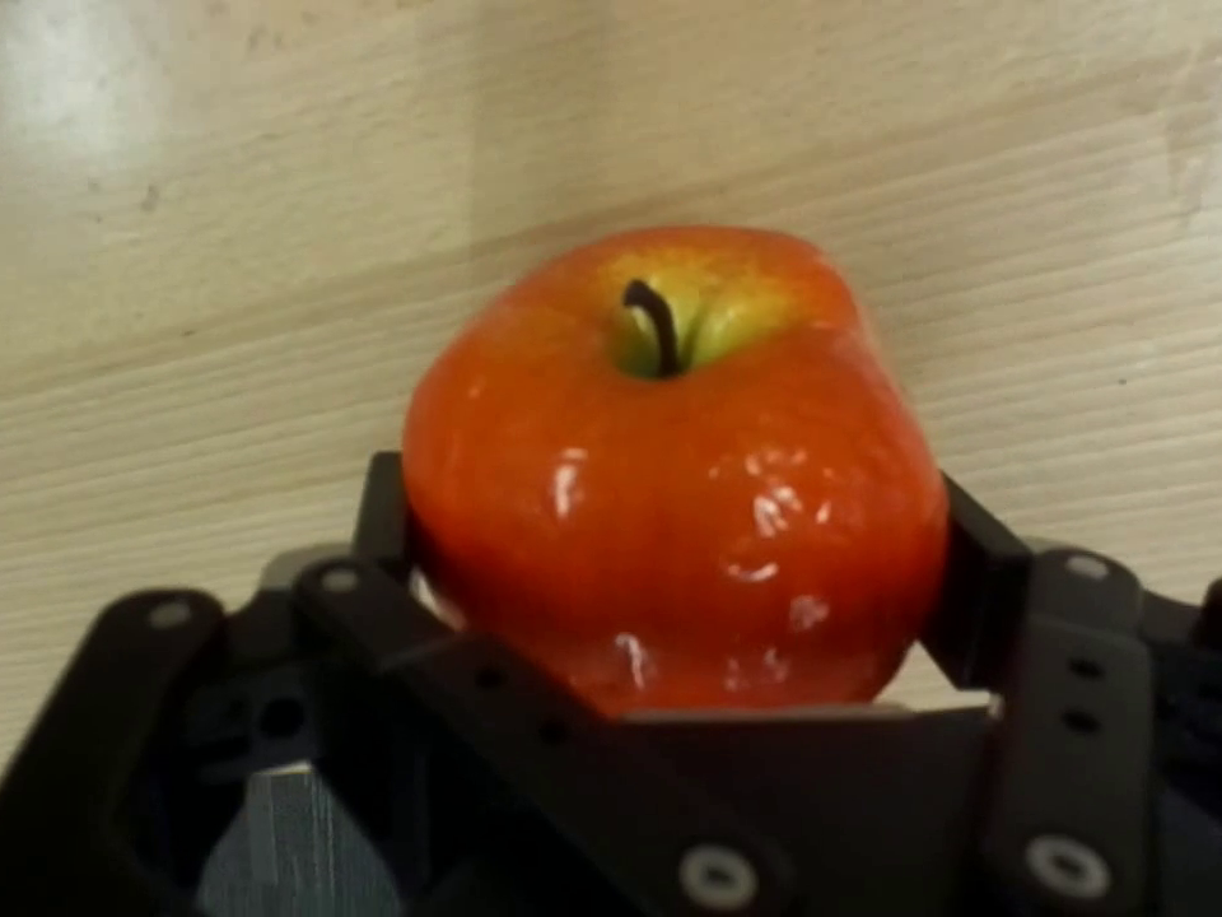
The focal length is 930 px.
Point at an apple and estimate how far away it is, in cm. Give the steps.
Position in the image: (674, 482)
Opposite edges: (405, 484), (930, 456)
Span in the image = √((930 − 405)² + (484 − 456)²) = 526 px
Actual span ≈ 7.5 cm
Distance = focal length × actual span ÷ span in the image = 930 × 7.5 ÷ 526 = 13.3 cm
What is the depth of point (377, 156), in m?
0.18
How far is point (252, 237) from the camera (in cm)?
19.5
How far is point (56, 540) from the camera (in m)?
0.24
